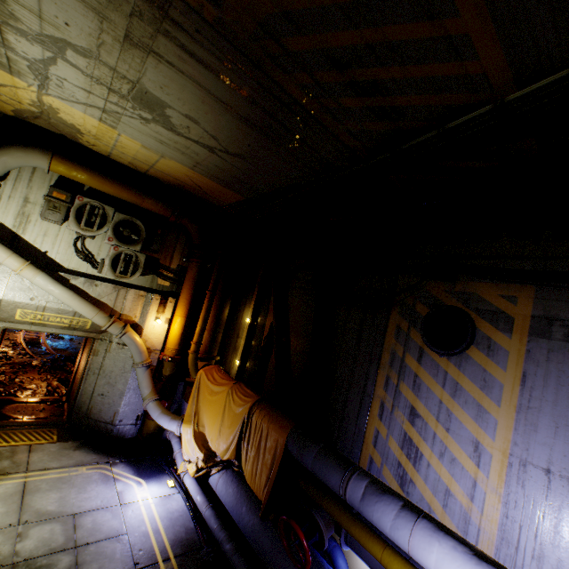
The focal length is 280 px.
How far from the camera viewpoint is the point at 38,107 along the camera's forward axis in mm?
5629

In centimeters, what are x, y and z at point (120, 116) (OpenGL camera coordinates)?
(-302, 309, -525)

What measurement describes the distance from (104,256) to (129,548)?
249 inches

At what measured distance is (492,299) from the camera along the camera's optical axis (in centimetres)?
433

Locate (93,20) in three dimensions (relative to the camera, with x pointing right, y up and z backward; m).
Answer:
(-2.23, 3.09, -3.33)

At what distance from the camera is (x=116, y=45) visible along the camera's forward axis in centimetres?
363

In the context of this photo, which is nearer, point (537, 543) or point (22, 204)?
point (537, 543)

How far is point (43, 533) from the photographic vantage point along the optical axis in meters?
4.61

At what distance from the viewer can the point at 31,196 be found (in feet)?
21.9

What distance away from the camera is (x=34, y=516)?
4.86 m

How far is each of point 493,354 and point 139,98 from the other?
6729 millimetres

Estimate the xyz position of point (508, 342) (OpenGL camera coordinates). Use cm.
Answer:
(320, -83, -405)

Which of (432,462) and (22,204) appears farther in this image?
(22,204)

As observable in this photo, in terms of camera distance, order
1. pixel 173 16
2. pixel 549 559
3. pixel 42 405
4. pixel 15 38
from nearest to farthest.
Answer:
pixel 173 16, pixel 549 559, pixel 15 38, pixel 42 405

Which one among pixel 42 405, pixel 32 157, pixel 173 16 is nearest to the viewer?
pixel 173 16

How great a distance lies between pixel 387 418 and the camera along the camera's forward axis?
5082mm

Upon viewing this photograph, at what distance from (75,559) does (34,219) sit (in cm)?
679

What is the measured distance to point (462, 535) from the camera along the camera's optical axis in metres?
3.90

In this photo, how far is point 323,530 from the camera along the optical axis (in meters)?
4.34

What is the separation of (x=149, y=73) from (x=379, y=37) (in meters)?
3.10

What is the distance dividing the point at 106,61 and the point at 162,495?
7.91 m

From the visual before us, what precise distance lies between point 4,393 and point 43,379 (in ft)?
5.24
